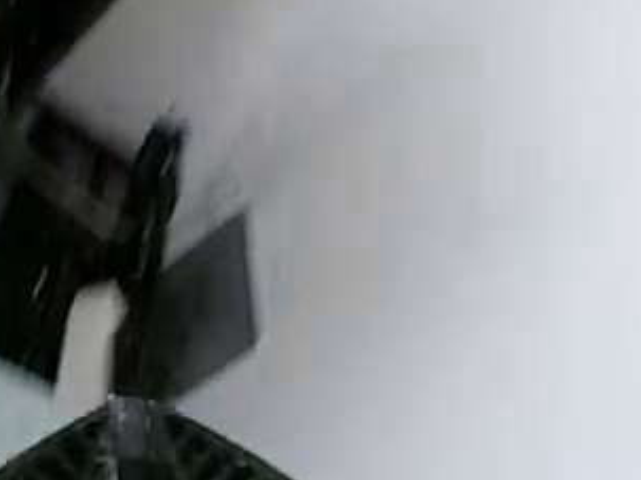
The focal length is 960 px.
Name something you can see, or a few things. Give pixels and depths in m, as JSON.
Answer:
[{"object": "white wall", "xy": [591, 195], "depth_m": 0.789}]

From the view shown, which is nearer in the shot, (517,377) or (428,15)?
(517,377)

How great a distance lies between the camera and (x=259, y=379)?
98.4 cm

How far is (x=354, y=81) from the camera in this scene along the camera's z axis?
1021mm

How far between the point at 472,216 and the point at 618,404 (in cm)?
21.3

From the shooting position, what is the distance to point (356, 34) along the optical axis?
3.411 ft

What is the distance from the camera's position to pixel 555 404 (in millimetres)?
752

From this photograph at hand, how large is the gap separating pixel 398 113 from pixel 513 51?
0.412ft

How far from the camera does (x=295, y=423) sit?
929mm

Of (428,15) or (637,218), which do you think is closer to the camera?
(637,218)

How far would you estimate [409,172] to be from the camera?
0.930 m

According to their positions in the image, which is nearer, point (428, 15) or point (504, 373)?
point (504, 373)

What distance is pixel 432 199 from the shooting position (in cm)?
89.9

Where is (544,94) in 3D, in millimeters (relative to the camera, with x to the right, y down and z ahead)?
(186, -122, 852)

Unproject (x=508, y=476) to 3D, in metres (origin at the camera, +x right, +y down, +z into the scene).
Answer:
(0.142, 0.182, 0.760)

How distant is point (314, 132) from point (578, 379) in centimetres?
41.7

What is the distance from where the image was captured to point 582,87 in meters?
0.829

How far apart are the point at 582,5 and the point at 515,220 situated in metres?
0.191
